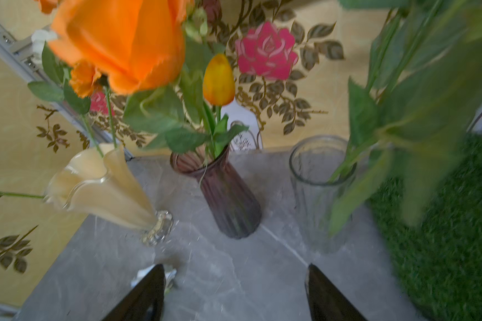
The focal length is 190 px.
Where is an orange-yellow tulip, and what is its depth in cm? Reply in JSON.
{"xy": [219, 85], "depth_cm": 18.6}
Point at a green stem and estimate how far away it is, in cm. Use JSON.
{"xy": [97, 146], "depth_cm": 37.3}
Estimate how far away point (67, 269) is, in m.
0.499
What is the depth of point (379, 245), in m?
0.315
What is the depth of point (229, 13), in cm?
35.9
